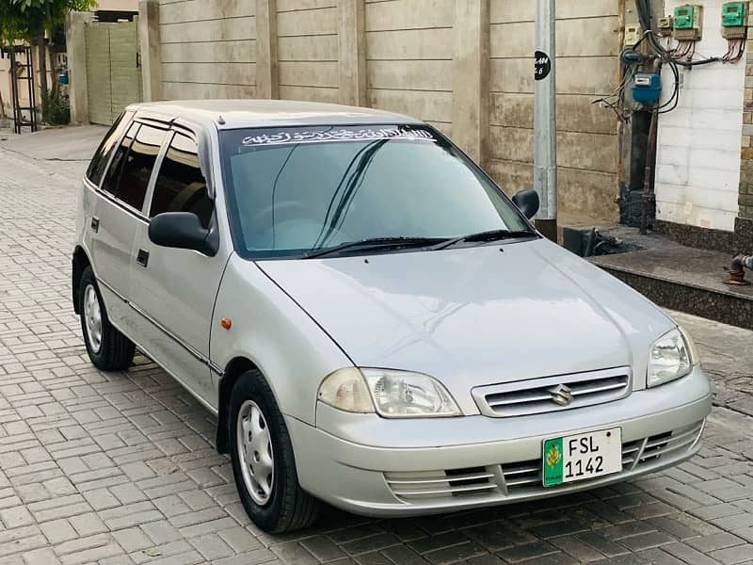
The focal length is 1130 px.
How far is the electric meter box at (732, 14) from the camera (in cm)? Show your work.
Edges: (734, 1), (734, 27)
Actual size ≈ 20.4 cm
Apparent size = 27 - 1 = 26 px
Distance = focal length × actual size / apparent size = 1130 × 20.4 / 26 = 886.6 cm
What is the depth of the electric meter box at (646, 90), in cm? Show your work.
Edges: (646, 73), (646, 104)
Actual size ≈ 28.1 cm
Apparent size = 104 - 73 = 31 px
Distance = focal length × actual size / apparent size = 1130 × 28.1 / 31 = 1024.3 cm
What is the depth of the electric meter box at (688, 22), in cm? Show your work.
Edges: (687, 4), (687, 41)
Actual size ≈ 31.0 cm
Apparent size = 41 - 4 = 37 px
Distance = focal length × actual size / apparent size = 1130 × 31.0 / 37 = 946.8 cm
